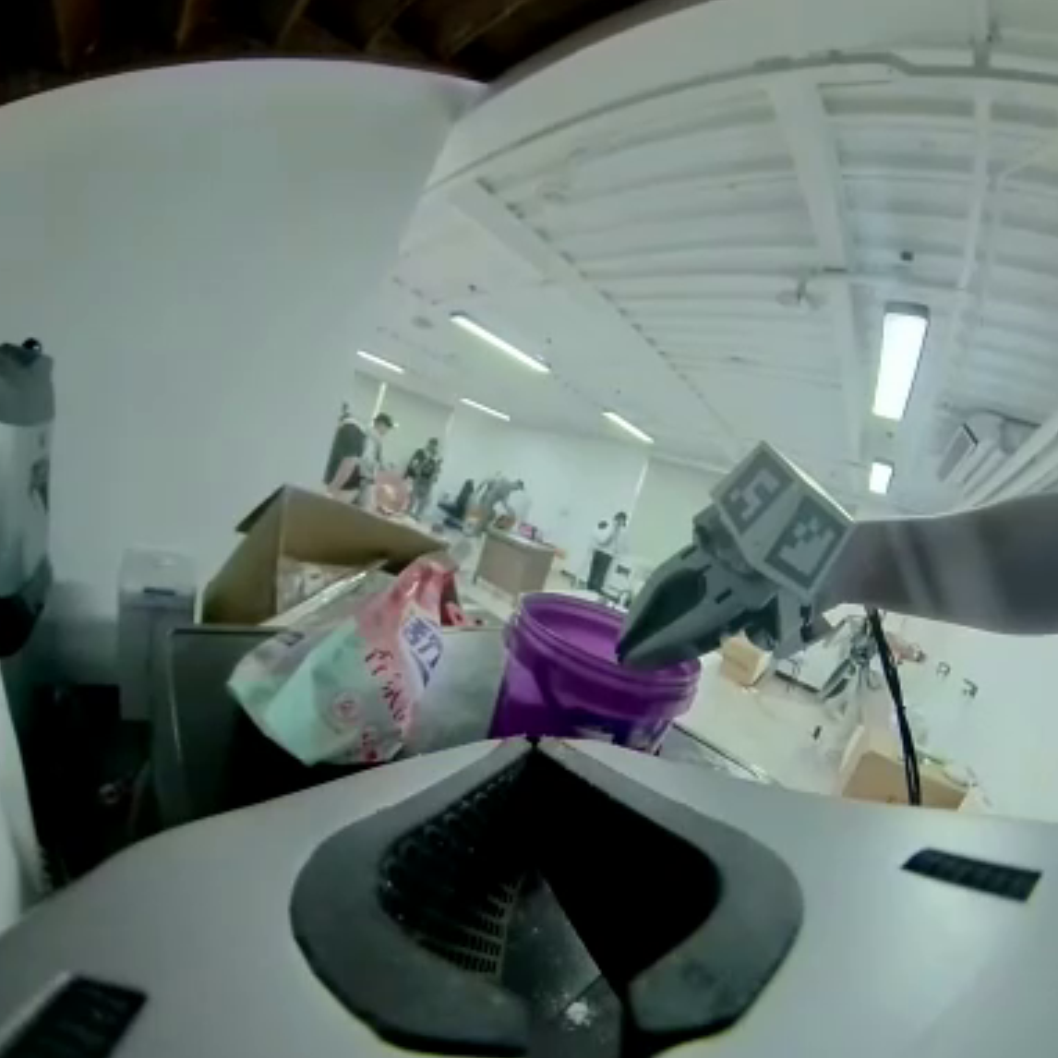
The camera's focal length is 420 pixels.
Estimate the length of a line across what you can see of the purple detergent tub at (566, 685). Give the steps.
Physical span ≈ 14.0 cm
Edge pixels: (509, 662), (692, 689)
Span in the image = sqrt((692 - 509)^2 + (689 - 662)^2) = 185 px
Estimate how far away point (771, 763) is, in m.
2.582
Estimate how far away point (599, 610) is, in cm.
42.9
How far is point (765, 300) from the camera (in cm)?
205.2
